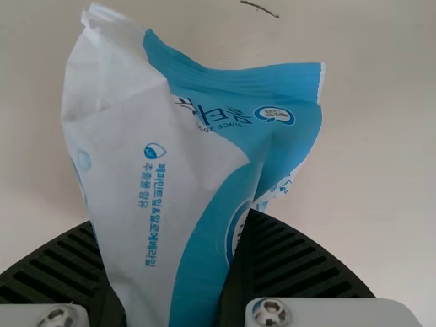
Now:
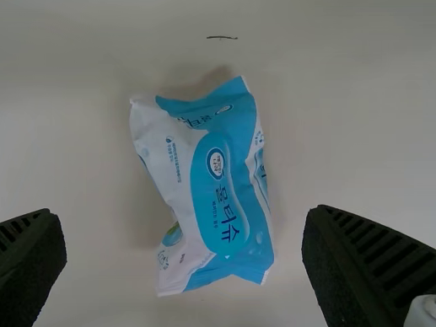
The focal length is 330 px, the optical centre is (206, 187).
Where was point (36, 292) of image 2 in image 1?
on the gripper
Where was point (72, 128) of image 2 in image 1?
[15, 57]
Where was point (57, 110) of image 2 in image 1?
out of view
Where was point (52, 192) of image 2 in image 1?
out of view
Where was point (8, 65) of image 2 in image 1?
out of view
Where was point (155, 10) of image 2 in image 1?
out of view
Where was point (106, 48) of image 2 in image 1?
out of view
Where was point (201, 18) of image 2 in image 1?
out of view
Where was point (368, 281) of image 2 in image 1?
on the gripper
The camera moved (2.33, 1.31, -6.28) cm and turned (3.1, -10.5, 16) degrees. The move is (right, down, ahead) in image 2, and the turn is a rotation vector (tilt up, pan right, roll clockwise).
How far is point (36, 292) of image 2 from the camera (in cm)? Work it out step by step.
Same point in image 1: it moves with the camera, so can't triangulate
Depth ≈ 9.6 cm
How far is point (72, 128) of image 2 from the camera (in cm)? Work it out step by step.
Same point in image 1: (15, 57)
Lens distortion: small
With the camera's turn undone = (15, 57) rotated by (-3.1, 10.5, -16) degrees = (68, 131)
Shift in x = 68 - 72 = -4 px, too small to triangulate
Depth ≈ 24.6 cm
